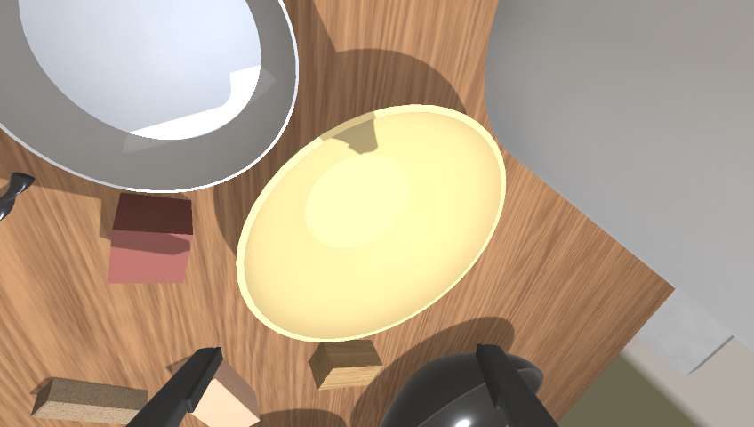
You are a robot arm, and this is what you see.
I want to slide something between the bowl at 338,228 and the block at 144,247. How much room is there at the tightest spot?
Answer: About 19 mm
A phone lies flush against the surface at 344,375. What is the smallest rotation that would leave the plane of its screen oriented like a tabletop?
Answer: About 0 degrees
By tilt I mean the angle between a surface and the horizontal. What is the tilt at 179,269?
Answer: About 0 degrees
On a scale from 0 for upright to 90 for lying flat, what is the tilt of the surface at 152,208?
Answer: About 0 degrees
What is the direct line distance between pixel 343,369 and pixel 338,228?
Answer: About 118 mm
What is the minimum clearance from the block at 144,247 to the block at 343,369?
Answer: About 136 mm
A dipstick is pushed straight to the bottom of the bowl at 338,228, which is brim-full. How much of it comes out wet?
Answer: About 38 mm
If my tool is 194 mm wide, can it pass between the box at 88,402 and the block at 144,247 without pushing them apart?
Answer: No
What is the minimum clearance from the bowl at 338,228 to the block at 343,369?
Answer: About 55 mm
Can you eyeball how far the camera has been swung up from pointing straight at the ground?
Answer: About 44 degrees
